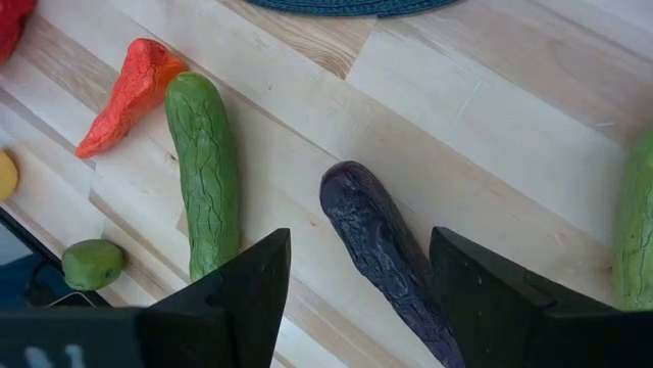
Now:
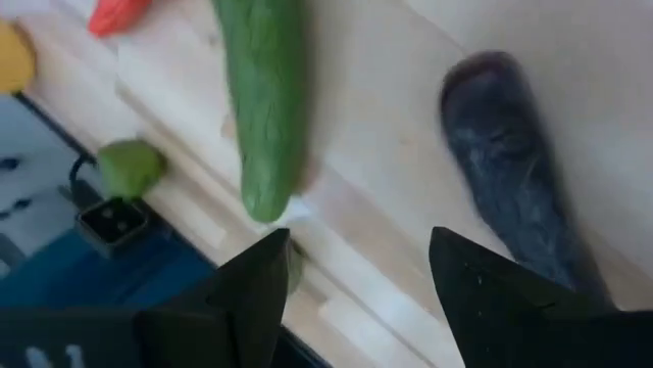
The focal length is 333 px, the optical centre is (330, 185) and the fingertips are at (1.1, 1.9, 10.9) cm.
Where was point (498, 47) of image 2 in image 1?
[354, 159]
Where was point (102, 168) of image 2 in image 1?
[65, 265]
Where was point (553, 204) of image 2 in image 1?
[399, 255]
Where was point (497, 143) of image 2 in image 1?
[354, 216]
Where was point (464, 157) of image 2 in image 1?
[339, 228]
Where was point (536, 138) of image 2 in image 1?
[379, 212]
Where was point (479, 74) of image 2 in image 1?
[336, 174]
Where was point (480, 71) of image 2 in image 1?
[337, 173]
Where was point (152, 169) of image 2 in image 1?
[114, 263]
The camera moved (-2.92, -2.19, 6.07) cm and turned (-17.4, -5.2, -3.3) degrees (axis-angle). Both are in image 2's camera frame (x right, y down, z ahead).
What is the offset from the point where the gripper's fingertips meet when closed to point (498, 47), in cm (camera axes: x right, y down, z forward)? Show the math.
In image 1: (354, 159)
Lens distortion: small
Without the rotation = (354, 159) rotated by (17.4, 5.2, 3.3) degrees = (393, 53)
Shift in x = 393 − 498 = -105 px
Pixels from centre = 393 − 330 = 63 px
Depth = (focal length × move right − pixels from centre × move ahead) / shift = (333 × (-2.92) − 63 × 6.07) / (-105) = (-972.36 − 382.41) / (-105) = -1354.77 / (-105) = 12.9 cm
Right of the camera = (x − centre x) × depth / focal length = (498 − 330) × 12.9 / 333 = 6.5 cm
Down from the camera = (y − centre y) × depth / focal length = (47 − 185) × 12.9 / 333 = -5.3 cm
From the fingertips = (right, down, depth) − fingertips = (6.5, -5.3, 12.9) − (1.1, 1.9, 10.9) = (5.4, -7.2, 2.0) cm
If I closed now, would that point be between the fingertips? no
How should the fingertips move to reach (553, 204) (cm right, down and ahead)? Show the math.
In image 1: (399, 255)
Lens distortion: small
Without the rotation = (399, 255) rotated by (17.4, 5.2, 3.3) degrees = (429, 158)
Shift in x = 429 − 553 = -124 px
Pixels from centre = 429 − 330 = 99 px
Depth = (focal length × move right − pixels from centre × move ahead) / shift = (333 × (-2.92) − 99 × 6.07) / (-124) = (-972.36 − 600.93) / (-124) = -1573.29 / (-124) = 12.7 cm
Right of the camera = (x − centre x) × depth / focal length = (553 − 330) × 12.7 / 333 = 8.5 cm
Down from the camera = (y − centre y) × depth / focal length = (204 − 185) × 12.7 / 333 = 0.7 cm
From the fingertips = (right, down, depth) − fingertips = (8.5, 0.7, 12.7) − (1.1, 1.9, 10.9) = (7.4, -1.2, 1.8) cm
If I closed now, would that point be between the fingertips? no
